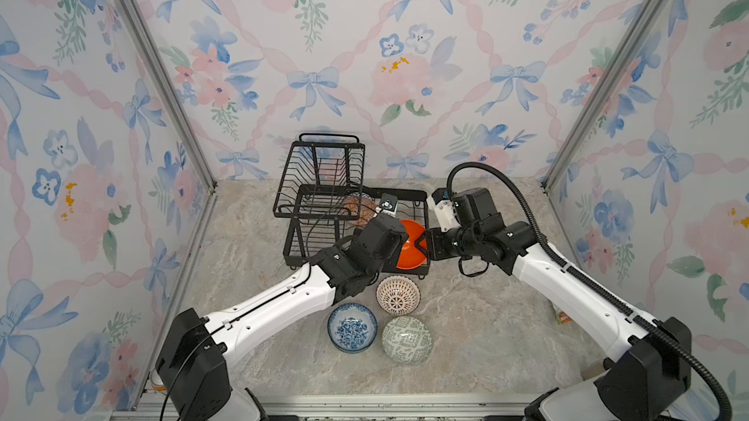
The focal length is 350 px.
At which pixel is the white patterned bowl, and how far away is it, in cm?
(395, 295), 94.8 cm
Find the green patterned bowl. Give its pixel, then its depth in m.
(407, 340), 0.873 m
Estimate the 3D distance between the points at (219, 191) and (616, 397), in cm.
116.8
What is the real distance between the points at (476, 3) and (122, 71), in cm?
84.2
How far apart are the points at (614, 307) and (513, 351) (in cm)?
46.0
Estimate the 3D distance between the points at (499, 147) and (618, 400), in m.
0.858
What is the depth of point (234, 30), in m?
0.877
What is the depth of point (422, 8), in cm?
84.9
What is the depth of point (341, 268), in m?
0.552
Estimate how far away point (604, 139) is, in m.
0.995
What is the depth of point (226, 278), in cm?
99.7
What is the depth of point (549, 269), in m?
0.520
